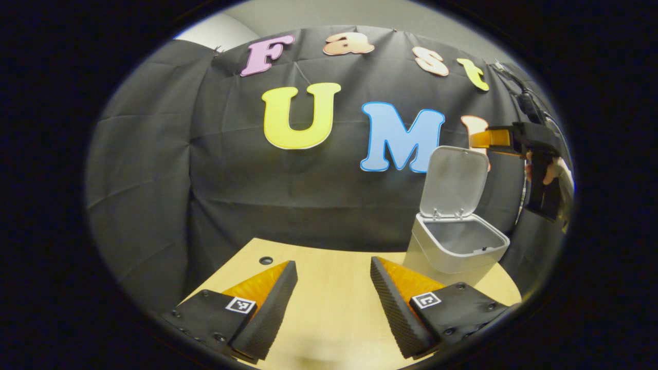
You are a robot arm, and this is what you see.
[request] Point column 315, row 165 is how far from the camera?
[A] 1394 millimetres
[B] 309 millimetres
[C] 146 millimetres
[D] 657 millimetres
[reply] [D] 657 millimetres
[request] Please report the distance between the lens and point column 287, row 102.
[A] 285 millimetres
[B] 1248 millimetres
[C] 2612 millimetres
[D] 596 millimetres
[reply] [D] 596 millimetres
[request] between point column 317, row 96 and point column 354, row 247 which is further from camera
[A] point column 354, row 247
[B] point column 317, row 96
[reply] [A] point column 354, row 247
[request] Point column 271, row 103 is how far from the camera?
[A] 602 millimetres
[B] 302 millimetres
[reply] [A] 602 millimetres
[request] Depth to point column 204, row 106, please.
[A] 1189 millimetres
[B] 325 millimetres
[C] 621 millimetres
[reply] [C] 621 millimetres
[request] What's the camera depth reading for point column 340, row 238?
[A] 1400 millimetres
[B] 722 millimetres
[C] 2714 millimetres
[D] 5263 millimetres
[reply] [B] 722 millimetres
